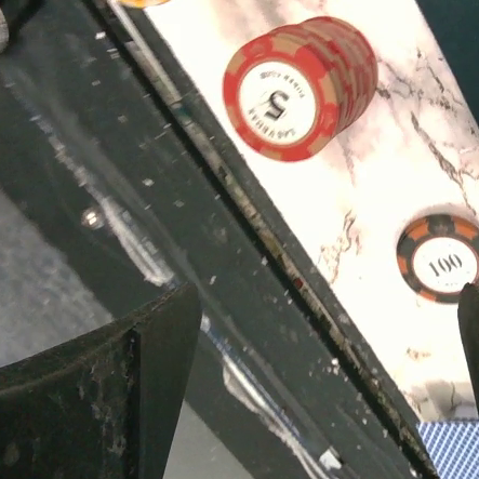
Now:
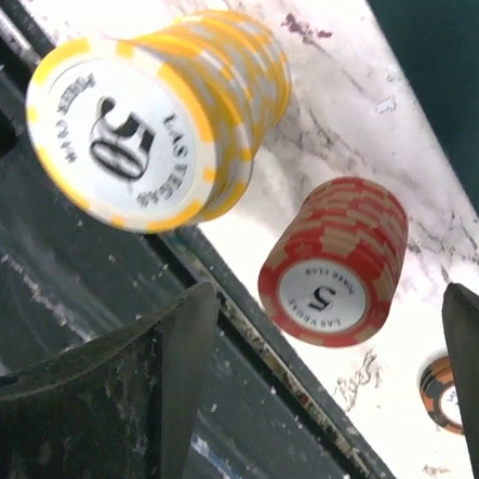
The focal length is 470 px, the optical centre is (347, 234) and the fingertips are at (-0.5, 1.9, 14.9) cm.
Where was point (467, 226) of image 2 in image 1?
[433, 67]
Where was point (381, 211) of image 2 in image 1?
[342, 36]
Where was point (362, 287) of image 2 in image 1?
[311, 88]
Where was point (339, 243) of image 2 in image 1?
[288, 42]
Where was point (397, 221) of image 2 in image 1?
[361, 52]
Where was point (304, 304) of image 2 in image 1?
[262, 112]
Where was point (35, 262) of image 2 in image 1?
[60, 123]
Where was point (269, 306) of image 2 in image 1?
[233, 117]
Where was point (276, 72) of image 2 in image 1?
out of view
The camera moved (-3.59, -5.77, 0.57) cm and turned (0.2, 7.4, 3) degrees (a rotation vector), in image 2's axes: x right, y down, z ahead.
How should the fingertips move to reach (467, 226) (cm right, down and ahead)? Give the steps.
Same point in image 1: (433, 67)
Lens distortion: small
With the camera's turn undone = (433, 67) rotated by (-0.2, -7.4, -3) degrees = (363, 69)
Disparity in y = 69 - 226 = -157 px
Pixels from centre = 69 - 234 = -165 px
Depth = (focal length · move down - pixels from centre · move ahead) / disparity = (470 · (-5.77) - (-165) · 0.57) / (-157) = (-2711.9 - (-94.05)) / (-157) = -2617.85 / (-157) = 16.7 cm
Right of the camera = (x - centre x) · depth / focal length = (467 - 347) · 16.7 / 470 = 4.3 cm
Down from the camera = (y - centre y) · depth / focal length = (226 - 234) · 16.7 / 470 = -0.3 cm
Offset = (right, down, depth) - fingertips = (4.3, -0.3, 16.7) - (-0.5, 1.9, 14.9) = (4.8, -2.2, 1.8) cm
Between the fingers? no
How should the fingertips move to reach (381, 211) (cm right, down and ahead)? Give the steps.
Same point in image 1: (342, 36)
Lens distortion: small
With the camera's turn undone = (342, 36) rotated by (-0.2, -7.4, -3) degrees = (270, 38)
Disparity in y = 38 - 211 = -173 px
Pixels from centre = 38 - 234 = -196 px
Depth = (focal length · move down - pixels from centre · move ahead) / disparity = (470 · (-5.77) - (-196) · 0.57) / (-173) = (-2711.9 - (-111.72)) / (-173) = -2600.18 / (-173) = 15.0 cm
Right of the camera = (x - centre x) · depth / focal length = (381 - 347) · 15.0 / 470 = 1.1 cm
Down from the camera = (y - centre y) · depth / focal length = (211 - 234) · 15.0 / 470 = -0.7 cm
Offset = (right, down, depth) - fingertips = (1.1, -0.7, 15.0) - (-0.5, 1.9, 14.9) = (1.6, -2.6, 0.1) cm
Between the fingers? no
